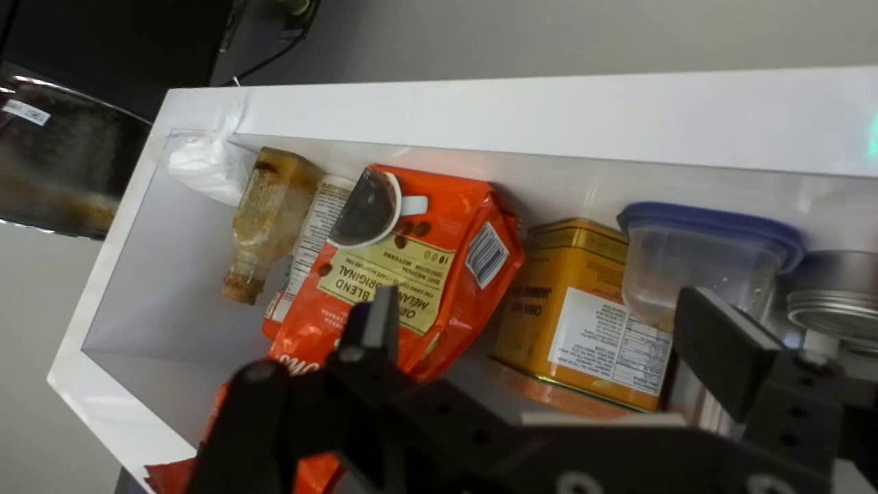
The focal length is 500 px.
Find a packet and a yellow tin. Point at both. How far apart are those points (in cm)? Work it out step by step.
Packet: at (411, 256), depth ≈ 29.9 cm
Yellow tin: at (597, 274), depth ≈ 30.3 cm
Gap in the image plane ≈ 11.2 cm
Depth gap = 30.3 - 29.9 = 0.4 cm
Straight-line distance = √(gap in the image plane² + depth gap²) = √(11.2² + 0.4²) = 11.2 cm
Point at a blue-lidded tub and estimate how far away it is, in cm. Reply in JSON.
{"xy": [693, 267], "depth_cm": 23.5}
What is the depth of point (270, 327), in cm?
40.5
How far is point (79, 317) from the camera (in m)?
0.432
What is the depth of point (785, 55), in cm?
39.8
